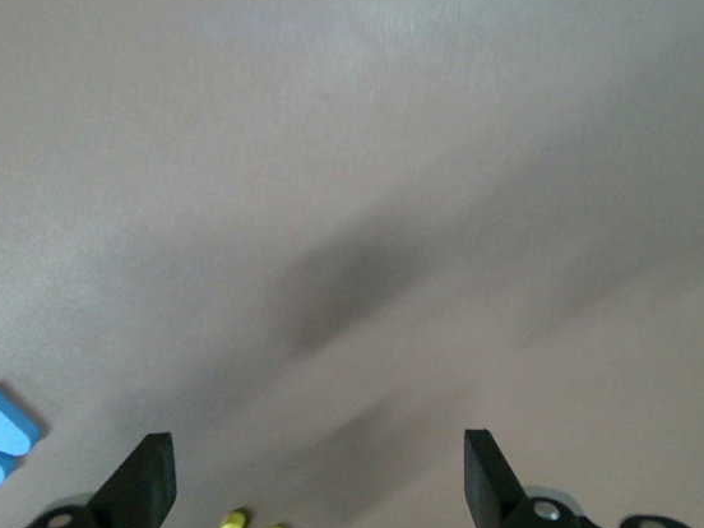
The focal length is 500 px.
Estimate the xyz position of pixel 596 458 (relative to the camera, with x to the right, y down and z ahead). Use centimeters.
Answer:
(11.5, 9.1, 23.1)

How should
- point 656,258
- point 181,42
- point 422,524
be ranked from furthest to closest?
point 422,524, point 656,258, point 181,42

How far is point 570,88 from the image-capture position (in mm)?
194

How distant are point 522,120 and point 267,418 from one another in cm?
16.6

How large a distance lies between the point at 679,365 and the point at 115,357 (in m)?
0.25

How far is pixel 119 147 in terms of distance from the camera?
19.1 cm

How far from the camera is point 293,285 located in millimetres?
206

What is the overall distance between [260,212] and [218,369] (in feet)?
0.23

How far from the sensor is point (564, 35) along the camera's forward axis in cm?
18.9

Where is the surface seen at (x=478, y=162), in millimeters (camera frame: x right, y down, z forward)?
(51, -41, 199)

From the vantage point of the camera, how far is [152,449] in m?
0.14

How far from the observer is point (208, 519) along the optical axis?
229 millimetres

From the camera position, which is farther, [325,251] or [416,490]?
[416,490]

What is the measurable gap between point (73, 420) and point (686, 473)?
0.934ft

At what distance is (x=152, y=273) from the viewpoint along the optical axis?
0.20m

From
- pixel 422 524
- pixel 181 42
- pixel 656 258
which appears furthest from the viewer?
pixel 422 524

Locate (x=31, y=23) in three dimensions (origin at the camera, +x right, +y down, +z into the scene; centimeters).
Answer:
(-11.9, -8.9, 18.0)

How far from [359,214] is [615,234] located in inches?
4.29

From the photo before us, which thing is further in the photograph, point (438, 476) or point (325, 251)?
point (438, 476)

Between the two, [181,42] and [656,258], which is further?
[656,258]

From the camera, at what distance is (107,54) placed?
183 millimetres

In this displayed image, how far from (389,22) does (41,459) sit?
0.24 meters

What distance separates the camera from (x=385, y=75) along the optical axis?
0.19m
